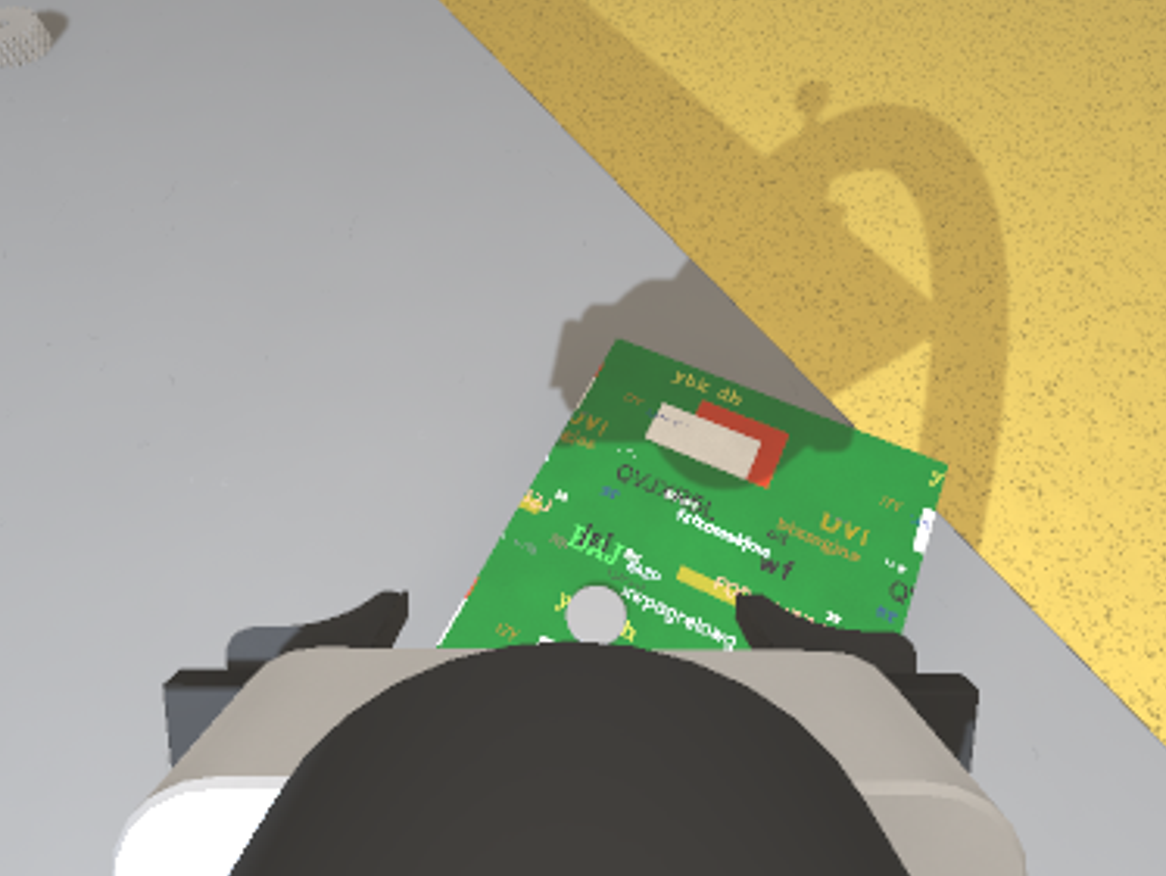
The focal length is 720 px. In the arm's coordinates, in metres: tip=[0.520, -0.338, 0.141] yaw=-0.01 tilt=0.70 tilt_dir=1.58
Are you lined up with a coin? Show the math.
Coin: pixel (597, 615)
Where the gripper would land, going straight down: (576, 672)
Gap right in the picture ~ 0.007 m
Gap up in the picture ~ 0.017 m
Picture right, in the arm's axes = (cos(yaw), sin(yaw)) = (cos(-0.01), sin(-0.01)) = (1.000, -0.010)
Picture up, in the arm's axes = (-sin(yaw), cos(yaw)) = (0.010, 1.000)
Move = gap right * picture right + gap up * picture up = 0.007 * (1.000, -0.010) + 0.017 * (0.010, 1.000) = (0.007, 0.017) m
Goal = tip + move = (0.520, -0.338) + (0.007, 0.017) = (0.527, -0.321) m
Length of the move = sqrt(0.007**2 + 0.017**2) = 0.018 m
Lined up (within 0.02 m)? 0.018 < 0.02, so yes
